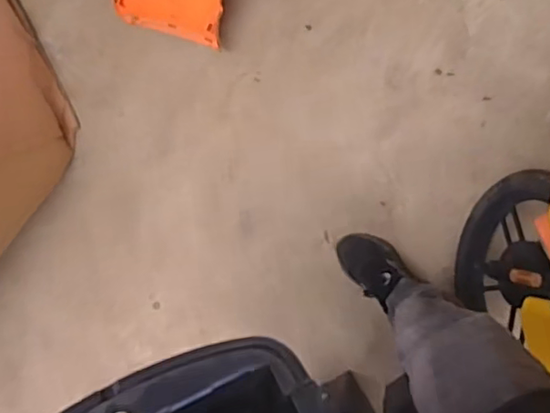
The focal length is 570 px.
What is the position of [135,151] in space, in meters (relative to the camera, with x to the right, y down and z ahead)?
(-0.337, -0.144, 1.416)

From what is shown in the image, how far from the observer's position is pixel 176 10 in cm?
130.4

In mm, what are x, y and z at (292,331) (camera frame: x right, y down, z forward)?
(46, 273, 1362)

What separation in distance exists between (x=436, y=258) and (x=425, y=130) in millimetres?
289

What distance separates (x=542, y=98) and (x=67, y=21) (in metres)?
1.162

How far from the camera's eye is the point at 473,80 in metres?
1.239

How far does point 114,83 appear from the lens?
1.426 m

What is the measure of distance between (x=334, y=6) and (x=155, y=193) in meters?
0.622

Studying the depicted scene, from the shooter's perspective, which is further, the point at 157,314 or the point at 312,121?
the point at 157,314

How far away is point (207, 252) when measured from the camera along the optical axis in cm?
140.9

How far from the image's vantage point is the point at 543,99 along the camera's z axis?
1.210 metres

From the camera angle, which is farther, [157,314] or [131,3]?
[157,314]

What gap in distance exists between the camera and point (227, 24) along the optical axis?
4.340 feet

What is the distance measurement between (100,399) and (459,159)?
950 mm

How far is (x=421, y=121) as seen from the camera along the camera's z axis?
4.182ft

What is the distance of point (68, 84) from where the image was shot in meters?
1.448

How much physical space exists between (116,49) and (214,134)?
1.107 ft

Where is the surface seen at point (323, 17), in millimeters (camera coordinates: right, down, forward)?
(116, -449, 1288)

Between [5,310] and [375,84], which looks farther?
[5,310]

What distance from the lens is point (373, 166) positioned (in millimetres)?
1305

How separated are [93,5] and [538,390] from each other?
51.00 inches
